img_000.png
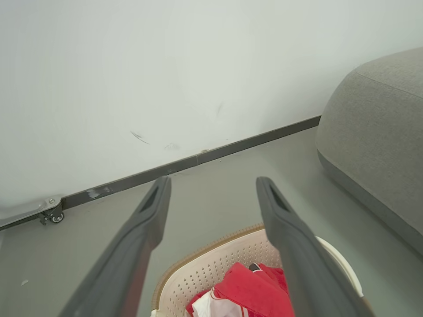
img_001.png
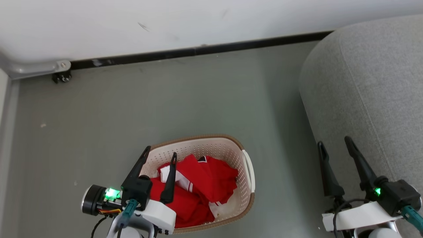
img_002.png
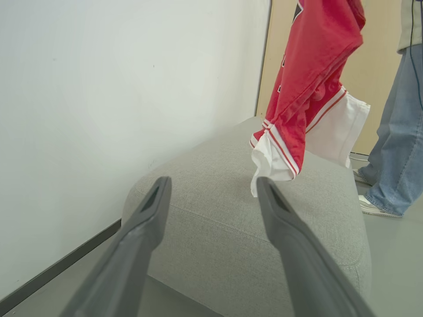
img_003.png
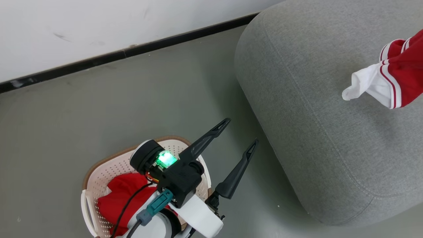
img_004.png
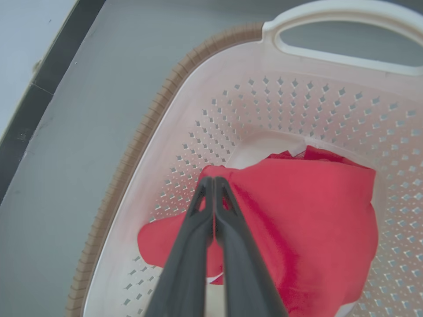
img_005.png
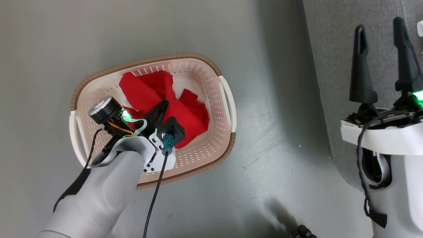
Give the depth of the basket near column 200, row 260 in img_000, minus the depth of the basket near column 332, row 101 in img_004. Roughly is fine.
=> 0.20 m.
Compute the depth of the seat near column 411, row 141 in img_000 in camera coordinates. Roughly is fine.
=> 0.36 m.
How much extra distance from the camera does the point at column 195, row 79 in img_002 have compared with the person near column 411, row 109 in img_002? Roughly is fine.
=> 0.32 m.
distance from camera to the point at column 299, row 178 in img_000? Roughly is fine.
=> 0.68 m.
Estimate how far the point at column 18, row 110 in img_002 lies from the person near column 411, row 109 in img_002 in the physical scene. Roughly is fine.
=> 1.22 m.
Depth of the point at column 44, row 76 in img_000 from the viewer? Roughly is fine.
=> 0.48 m.
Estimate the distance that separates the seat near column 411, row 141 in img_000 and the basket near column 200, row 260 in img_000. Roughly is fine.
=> 0.43 m.
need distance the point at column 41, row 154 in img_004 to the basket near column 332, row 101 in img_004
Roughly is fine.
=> 0.56 m.
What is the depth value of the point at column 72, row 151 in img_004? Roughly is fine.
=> 0.44 m.
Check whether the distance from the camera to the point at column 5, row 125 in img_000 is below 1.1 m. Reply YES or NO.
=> YES.
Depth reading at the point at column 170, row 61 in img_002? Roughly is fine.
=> 0.88 m.
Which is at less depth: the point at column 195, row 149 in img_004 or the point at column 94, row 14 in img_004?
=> The point at column 195, row 149 in img_004.
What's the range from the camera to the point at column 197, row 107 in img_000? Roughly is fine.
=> 0.66 m.
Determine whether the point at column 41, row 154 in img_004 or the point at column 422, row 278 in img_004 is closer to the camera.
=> The point at column 422, row 278 in img_004.
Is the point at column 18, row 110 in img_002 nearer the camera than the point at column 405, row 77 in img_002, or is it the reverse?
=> The point at column 18, row 110 in img_002.
